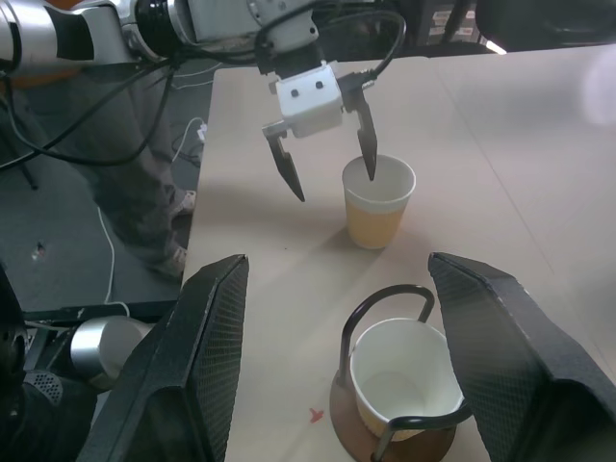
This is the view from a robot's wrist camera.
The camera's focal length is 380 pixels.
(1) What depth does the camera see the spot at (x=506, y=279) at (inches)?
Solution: 3.0
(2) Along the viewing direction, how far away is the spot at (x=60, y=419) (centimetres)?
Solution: 36.4
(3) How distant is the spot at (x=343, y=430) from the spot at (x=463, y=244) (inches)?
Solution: 9.2
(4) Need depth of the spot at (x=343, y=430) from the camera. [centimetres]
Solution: 30.3
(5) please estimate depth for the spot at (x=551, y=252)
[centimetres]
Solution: 40.8
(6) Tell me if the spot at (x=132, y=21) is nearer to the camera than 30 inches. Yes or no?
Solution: yes
